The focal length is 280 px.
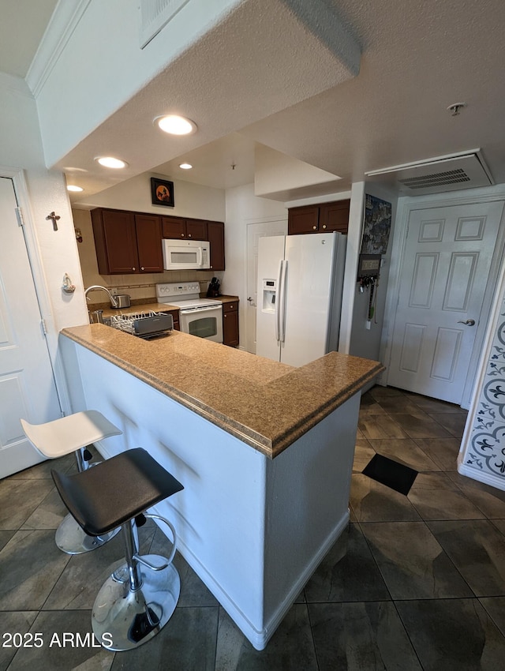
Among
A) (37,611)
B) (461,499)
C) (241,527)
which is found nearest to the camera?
(241,527)

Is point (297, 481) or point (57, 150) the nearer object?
point (297, 481)

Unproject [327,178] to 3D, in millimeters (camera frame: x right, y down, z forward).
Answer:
(662, -1397, 2457)

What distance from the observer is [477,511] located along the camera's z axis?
70.6 inches

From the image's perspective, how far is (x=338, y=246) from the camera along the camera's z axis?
2627mm

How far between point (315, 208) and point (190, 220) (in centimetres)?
191

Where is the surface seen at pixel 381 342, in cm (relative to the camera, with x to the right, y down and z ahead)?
(165, 10, 355)

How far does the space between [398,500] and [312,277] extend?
1.94 m

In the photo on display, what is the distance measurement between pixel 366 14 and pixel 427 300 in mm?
2889

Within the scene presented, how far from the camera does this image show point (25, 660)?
1111mm

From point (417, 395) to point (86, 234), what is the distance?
4.42 meters

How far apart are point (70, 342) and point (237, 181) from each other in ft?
10.3

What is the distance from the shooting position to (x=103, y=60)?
111cm

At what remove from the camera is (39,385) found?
2.12 m

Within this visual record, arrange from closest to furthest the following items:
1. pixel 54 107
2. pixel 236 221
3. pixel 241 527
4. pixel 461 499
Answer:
pixel 241 527, pixel 54 107, pixel 461 499, pixel 236 221

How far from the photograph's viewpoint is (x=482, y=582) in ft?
4.56

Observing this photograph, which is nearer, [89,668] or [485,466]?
[89,668]

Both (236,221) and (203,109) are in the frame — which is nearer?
(203,109)

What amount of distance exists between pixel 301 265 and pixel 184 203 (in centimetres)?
221

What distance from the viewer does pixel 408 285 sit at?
10.7 ft

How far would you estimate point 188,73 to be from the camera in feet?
2.93

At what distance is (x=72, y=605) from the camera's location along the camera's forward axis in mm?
1289

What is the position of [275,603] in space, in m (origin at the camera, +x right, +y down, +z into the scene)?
(0.10, 1.13, 1.17)
